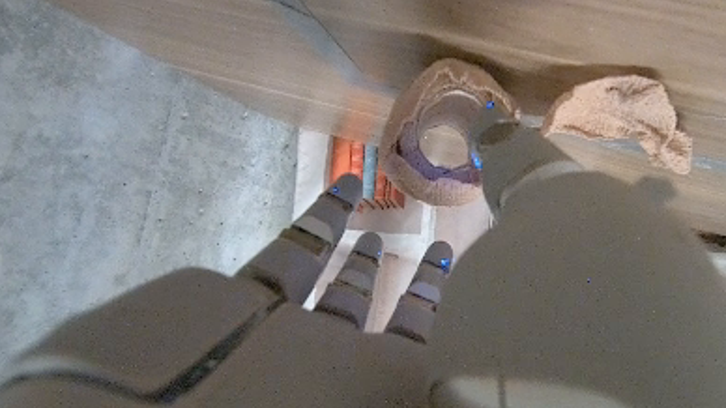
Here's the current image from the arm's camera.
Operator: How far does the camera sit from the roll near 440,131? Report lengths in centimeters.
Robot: approx. 17.4 cm
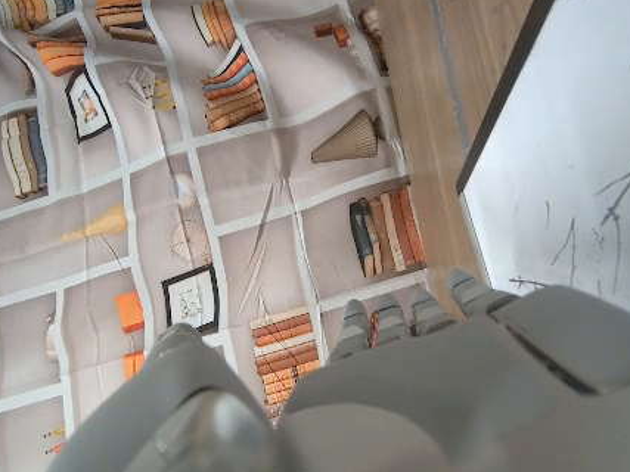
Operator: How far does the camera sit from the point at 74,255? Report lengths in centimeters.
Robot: approx. 63.2 cm
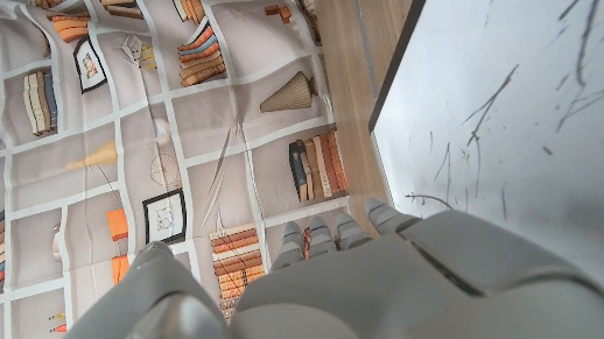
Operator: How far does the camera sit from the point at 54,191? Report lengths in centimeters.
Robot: approx. 56.5 cm
